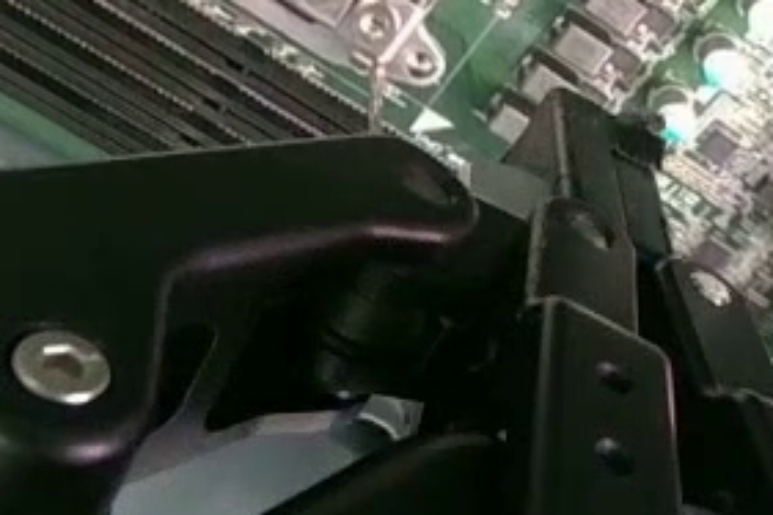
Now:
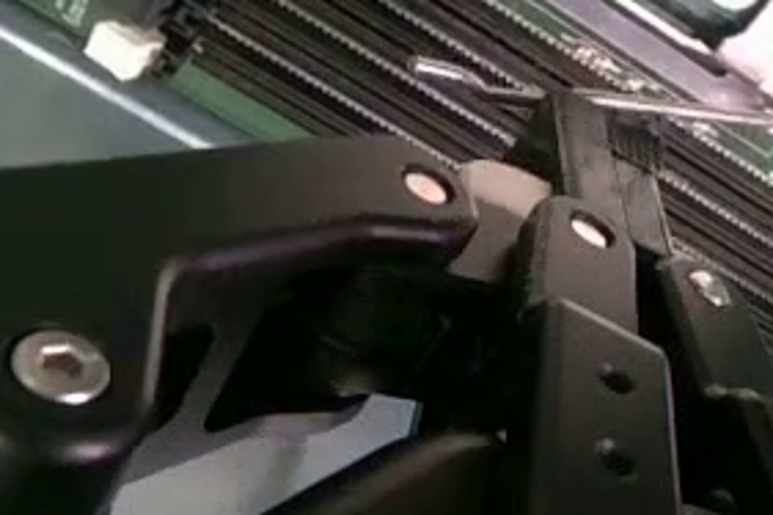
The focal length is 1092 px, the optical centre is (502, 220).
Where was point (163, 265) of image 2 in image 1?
on the gripper
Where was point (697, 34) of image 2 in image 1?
out of view
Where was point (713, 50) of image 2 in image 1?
out of view
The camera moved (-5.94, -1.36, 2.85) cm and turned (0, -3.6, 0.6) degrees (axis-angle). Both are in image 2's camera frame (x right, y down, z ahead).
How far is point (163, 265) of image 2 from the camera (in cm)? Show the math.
Match in image 1: it moves with the camera, so can't triangulate
Depth ~ 8.4 cm
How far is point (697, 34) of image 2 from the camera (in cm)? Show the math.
Match in image 1: out of view, so can't triangulate
Depth ~ 17.4 cm
